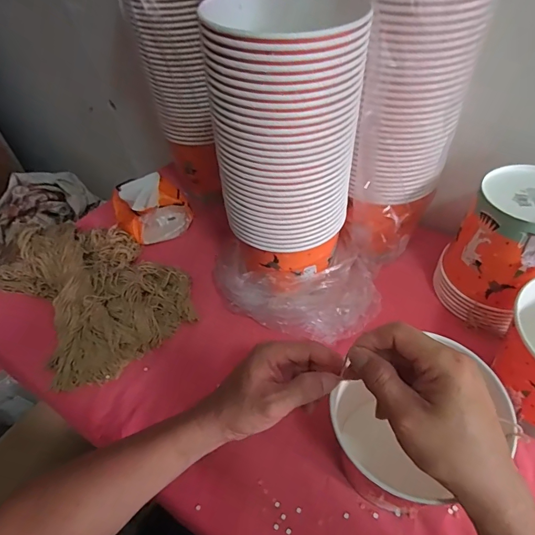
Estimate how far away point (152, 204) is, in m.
0.68
